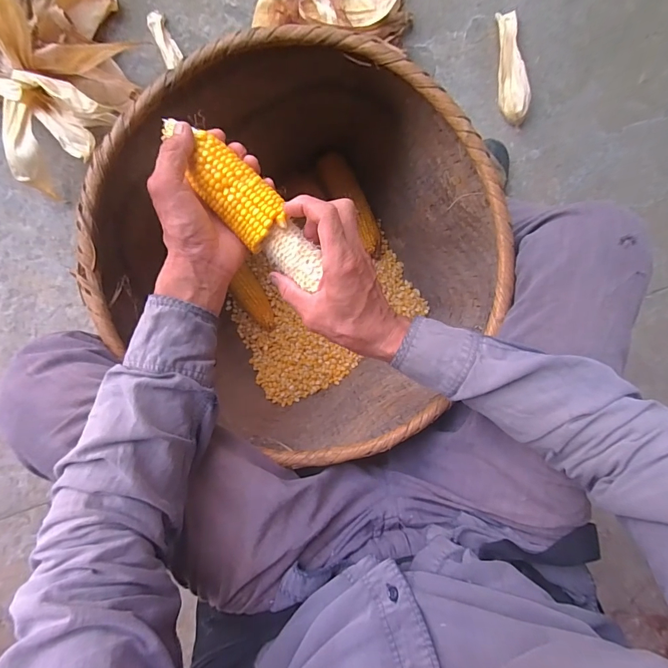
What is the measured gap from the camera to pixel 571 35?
804 mm

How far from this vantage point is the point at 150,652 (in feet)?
0.761

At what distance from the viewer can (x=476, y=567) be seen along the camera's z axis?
12.92 inches

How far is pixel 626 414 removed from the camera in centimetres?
30.7

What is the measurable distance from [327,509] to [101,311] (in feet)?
1.048

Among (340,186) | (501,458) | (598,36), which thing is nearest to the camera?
(501,458)

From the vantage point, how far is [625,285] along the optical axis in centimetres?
34.5

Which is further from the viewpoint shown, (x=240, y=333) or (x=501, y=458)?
(x=240, y=333)

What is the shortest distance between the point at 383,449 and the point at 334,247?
0.233m

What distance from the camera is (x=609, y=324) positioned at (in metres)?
0.351

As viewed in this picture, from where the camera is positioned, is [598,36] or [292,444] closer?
[292,444]

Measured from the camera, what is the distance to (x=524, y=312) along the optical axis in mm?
380

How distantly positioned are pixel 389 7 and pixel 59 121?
26.13 inches

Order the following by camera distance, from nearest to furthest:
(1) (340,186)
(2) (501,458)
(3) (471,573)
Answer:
(3) (471,573) < (2) (501,458) < (1) (340,186)

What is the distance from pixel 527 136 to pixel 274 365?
2.392 ft

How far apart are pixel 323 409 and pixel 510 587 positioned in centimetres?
41.8

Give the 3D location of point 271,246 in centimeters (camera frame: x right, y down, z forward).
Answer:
(-5.8, -8.2, 35.3)

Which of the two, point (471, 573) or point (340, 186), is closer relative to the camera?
point (471, 573)

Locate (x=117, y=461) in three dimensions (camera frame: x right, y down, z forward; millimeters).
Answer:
(-156, 92, 273)

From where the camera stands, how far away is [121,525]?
0.886 feet

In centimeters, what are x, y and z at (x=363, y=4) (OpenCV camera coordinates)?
(5.8, -64.3, 73.7)

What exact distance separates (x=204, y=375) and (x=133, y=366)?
5.5cm

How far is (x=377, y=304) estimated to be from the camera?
0.347m
